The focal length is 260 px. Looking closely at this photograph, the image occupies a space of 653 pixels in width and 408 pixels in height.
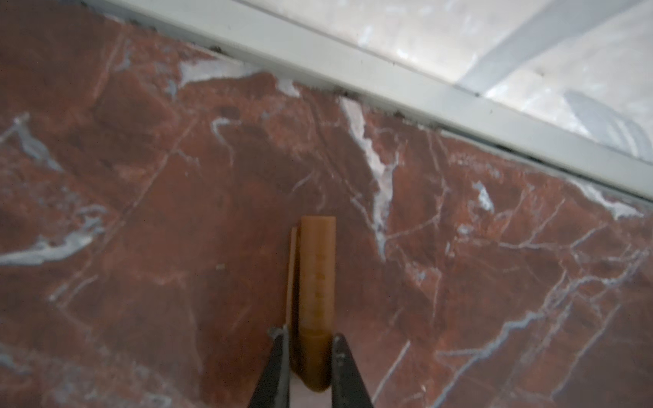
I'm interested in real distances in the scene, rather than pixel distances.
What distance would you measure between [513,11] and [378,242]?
102 millimetres

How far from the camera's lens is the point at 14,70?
0.084 metres

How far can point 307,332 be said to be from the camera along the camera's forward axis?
3.32 inches

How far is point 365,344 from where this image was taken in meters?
0.106

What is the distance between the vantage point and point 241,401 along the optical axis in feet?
0.306

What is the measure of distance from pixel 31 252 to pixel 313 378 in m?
0.102

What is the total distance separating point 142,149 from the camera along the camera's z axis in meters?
0.092

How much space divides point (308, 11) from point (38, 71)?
0.359 ft

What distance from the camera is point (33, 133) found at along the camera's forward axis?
84 mm

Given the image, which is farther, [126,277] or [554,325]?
[554,325]

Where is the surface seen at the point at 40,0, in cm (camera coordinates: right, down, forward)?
(-10.5, -7.0, 8.8)

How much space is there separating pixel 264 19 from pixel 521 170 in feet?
0.472

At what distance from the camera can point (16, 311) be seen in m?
0.079

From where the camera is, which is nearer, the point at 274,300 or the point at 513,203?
the point at 274,300

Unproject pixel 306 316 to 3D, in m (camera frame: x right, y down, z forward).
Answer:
(-0.007, 0.035, 0.086)

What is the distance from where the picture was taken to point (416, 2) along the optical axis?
4.37 inches

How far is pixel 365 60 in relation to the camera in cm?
13.6

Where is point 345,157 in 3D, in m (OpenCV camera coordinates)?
(0.008, -0.018, 0.111)

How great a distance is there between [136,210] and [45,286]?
0.118 ft

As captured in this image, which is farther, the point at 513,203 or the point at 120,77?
the point at 513,203

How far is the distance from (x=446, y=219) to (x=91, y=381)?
0.484ft
